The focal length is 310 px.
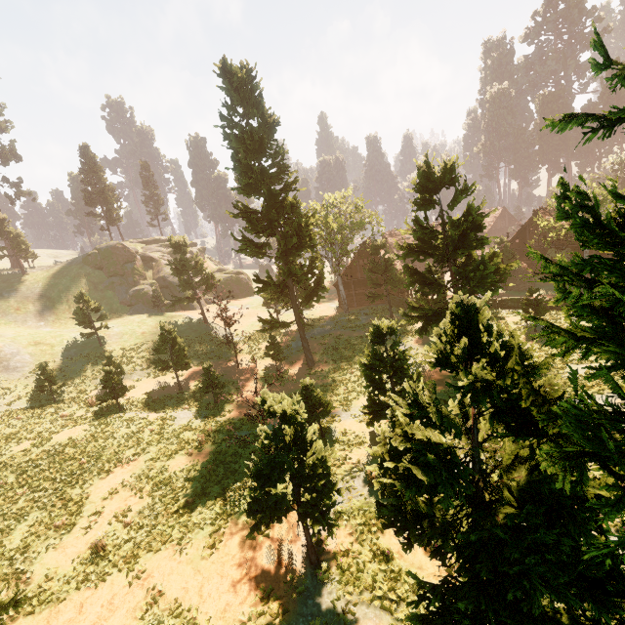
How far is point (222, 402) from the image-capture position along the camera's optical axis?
82.1 ft

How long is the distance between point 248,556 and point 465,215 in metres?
18.9

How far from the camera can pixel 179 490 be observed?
49.6ft

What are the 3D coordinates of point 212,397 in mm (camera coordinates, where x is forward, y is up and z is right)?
(26047, -7122, -8343)

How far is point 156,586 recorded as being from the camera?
35.0 feet

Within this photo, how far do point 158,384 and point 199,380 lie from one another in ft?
12.3

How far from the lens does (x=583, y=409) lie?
7.45 ft

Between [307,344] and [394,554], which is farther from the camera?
[307,344]

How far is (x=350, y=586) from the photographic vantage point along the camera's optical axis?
31.1 ft

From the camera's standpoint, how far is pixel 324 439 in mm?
16969

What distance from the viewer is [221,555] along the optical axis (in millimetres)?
11312

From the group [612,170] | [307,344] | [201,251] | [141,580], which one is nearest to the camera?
[141,580]

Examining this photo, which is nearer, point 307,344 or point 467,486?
point 467,486

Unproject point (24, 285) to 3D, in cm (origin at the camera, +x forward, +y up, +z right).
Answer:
(4275, 367, -3934)

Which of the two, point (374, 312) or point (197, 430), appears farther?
point (374, 312)

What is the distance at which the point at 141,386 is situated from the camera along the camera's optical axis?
1126 inches

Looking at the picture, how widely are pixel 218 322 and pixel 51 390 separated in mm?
19202

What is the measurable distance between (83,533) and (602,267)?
62.8ft

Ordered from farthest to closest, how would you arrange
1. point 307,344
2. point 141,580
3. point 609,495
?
point 307,344, point 141,580, point 609,495

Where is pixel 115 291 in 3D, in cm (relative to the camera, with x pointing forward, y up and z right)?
(4500, 302, -2834)

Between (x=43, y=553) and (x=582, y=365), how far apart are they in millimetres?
27581

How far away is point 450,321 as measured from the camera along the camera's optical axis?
544 cm

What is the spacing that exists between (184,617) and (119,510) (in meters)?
7.06
